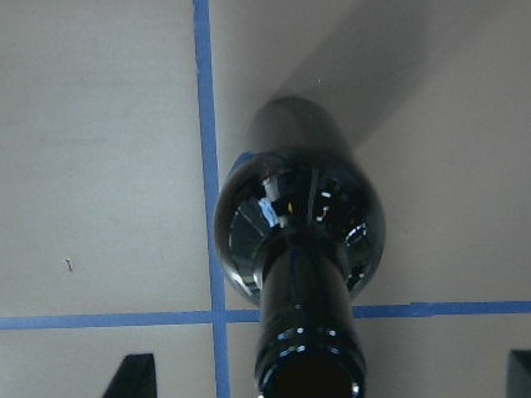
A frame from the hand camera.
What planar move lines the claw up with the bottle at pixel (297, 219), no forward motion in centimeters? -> left: 0.7 cm, then up: 2.8 cm
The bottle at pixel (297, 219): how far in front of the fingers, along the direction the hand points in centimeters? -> approximately 6.1 cm
